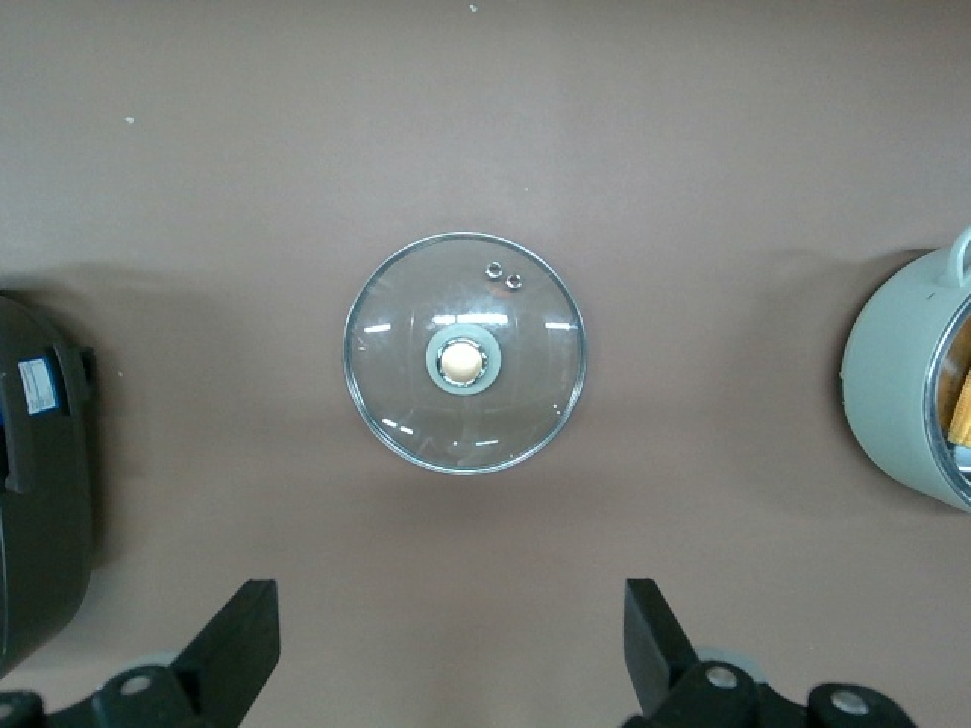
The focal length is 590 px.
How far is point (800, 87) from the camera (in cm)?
54.5
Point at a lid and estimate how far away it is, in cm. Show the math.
Location: (466, 345)
Endpoints: (465, 232), (465, 473)
Span in pixels = 473 − 232 = 241 px
Real span ≈ 23.9 cm
Distance from the camera = focal length × real span ÷ span in pixels = 590 × 23.9 ÷ 241 = 58.5 cm
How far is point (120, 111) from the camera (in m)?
0.549
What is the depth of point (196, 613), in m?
0.623
